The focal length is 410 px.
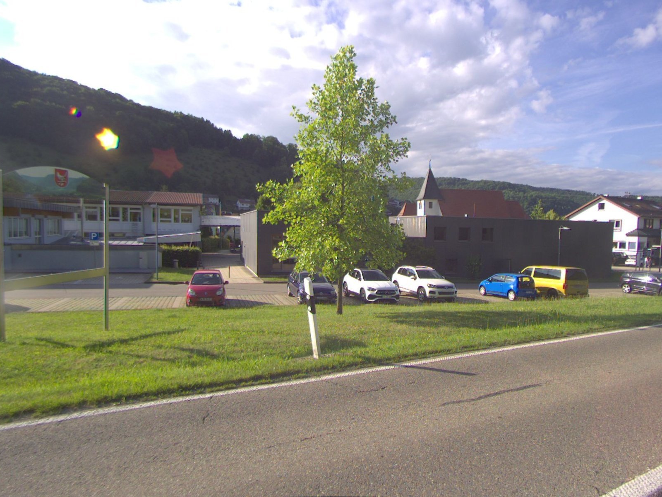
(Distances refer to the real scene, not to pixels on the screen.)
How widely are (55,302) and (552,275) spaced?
995 inches

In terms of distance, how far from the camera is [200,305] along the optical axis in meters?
16.9

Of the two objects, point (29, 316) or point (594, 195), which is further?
point (594, 195)

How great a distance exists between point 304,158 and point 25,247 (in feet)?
90.1

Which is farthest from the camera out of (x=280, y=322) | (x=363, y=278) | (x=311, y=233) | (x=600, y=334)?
(x=363, y=278)

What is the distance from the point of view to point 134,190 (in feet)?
171

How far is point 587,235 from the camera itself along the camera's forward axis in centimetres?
4136

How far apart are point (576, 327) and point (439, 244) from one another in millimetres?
28576

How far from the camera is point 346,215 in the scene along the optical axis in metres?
11.5

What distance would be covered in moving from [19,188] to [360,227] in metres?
8.46

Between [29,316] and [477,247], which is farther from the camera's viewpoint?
[477,247]

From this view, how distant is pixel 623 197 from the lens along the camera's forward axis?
65.7 meters

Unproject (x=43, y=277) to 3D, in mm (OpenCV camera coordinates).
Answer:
(-17858, 1728, 25594)

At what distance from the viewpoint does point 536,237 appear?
39431mm

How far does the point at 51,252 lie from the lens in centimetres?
2987

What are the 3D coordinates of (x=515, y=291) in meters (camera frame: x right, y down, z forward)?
(10.57, 2.38, 23.19)

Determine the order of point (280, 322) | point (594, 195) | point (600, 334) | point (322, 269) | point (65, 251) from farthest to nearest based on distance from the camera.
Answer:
point (594, 195), point (65, 251), point (322, 269), point (280, 322), point (600, 334)

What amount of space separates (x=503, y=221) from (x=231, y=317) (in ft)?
107

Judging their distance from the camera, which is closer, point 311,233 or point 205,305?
point 311,233

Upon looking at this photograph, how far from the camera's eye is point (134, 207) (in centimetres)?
4692

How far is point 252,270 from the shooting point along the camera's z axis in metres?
33.1

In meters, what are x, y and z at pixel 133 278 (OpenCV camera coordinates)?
(-12.74, 1.86, 26.51)

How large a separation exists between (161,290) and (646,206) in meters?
73.3
